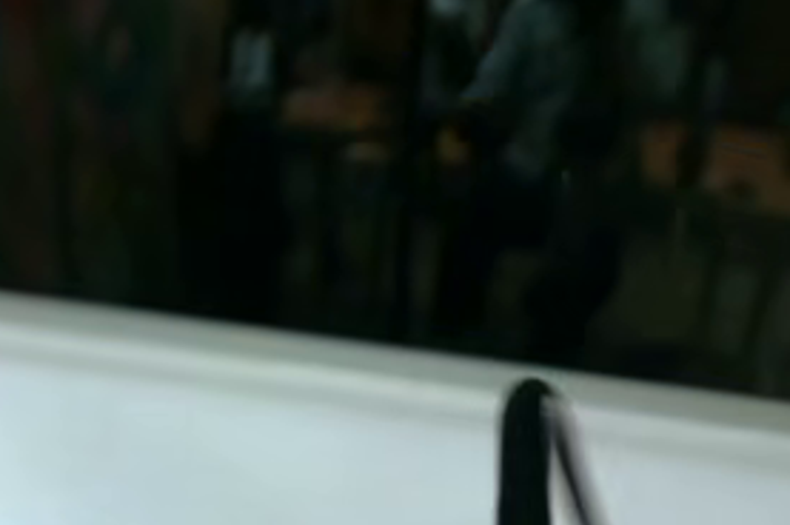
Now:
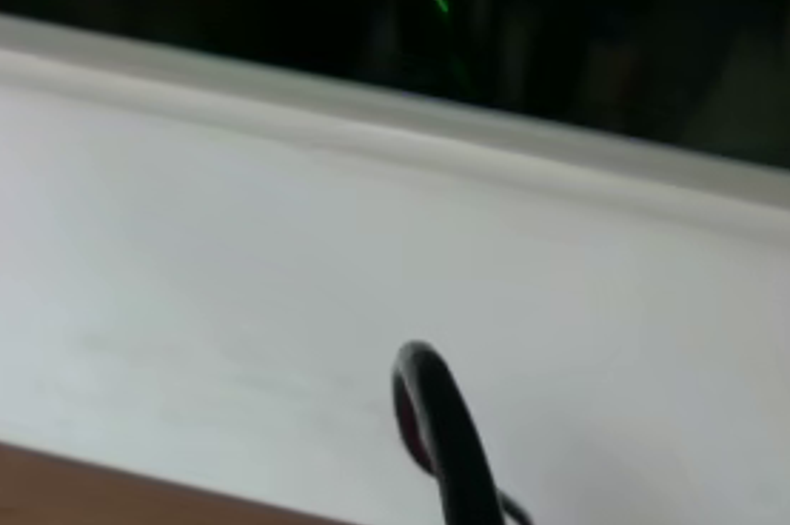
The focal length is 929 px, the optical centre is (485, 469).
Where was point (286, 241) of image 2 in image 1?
[213, 472]
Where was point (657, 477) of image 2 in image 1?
out of view
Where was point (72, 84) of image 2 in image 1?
[9, 344]
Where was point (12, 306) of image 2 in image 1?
out of view
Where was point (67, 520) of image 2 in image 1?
out of view
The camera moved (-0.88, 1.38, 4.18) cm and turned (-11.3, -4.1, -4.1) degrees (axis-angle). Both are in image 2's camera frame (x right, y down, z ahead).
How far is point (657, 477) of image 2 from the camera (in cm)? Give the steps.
Same point in image 1: out of view, so can't triangulate
Depth by eye ≈ 73.7 cm
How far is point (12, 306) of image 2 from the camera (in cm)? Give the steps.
Same point in image 1: out of view, so can't triangulate
Depth by eye ≈ 74.3 cm
